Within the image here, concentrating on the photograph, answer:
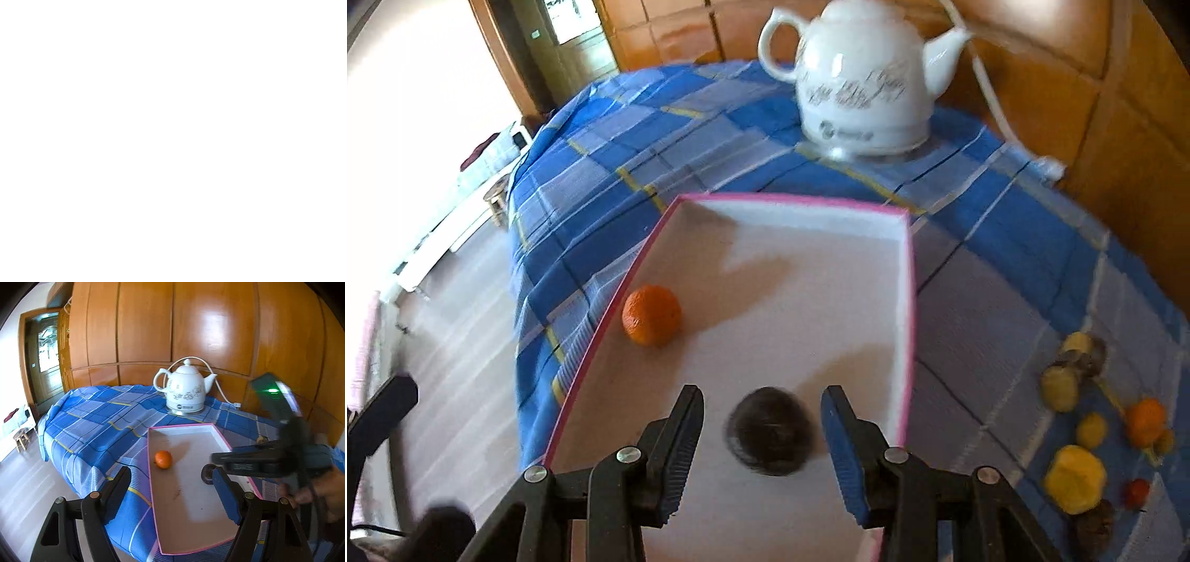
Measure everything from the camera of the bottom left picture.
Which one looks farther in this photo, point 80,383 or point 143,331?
point 80,383

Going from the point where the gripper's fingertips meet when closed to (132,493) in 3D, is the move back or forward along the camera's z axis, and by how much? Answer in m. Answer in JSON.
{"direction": "forward", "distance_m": 0.080}

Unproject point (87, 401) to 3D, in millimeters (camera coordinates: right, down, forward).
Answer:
(-462, -170, 615)

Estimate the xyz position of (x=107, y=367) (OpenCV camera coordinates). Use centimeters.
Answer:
(-45.0, -46.1, 77.7)

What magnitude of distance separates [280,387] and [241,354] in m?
0.505

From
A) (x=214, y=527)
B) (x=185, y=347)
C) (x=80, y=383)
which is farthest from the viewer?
(x=80, y=383)

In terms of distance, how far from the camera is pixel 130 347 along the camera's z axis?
25.03 inches

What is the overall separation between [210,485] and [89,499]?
228 mm

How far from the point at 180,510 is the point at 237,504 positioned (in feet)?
0.541

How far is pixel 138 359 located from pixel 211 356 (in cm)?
40.9

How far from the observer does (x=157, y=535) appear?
138 millimetres

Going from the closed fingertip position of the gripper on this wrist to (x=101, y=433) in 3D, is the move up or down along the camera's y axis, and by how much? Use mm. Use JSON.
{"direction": "up", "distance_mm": 31}

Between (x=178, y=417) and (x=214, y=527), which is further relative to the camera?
(x=178, y=417)

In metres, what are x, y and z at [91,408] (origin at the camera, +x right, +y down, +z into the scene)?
(-0.382, -0.114, 0.541)

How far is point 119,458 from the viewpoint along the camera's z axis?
30.0cm

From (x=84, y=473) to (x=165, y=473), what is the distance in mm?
191

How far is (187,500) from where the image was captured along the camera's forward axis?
8.52 inches

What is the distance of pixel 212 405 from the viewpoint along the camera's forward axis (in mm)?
572

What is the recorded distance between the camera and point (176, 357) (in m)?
0.578

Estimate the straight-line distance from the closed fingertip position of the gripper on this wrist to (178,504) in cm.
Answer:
12.3

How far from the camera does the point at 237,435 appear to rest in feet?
1.269

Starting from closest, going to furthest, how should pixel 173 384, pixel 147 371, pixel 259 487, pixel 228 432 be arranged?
pixel 259 487
pixel 228 432
pixel 173 384
pixel 147 371

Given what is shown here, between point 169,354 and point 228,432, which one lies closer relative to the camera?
point 228,432

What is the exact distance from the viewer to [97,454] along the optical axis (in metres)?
0.305

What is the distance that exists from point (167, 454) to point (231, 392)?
18.47 inches

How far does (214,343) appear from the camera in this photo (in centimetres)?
46.4

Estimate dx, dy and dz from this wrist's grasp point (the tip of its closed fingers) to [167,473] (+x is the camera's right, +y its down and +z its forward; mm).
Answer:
(-8, 51, 137)
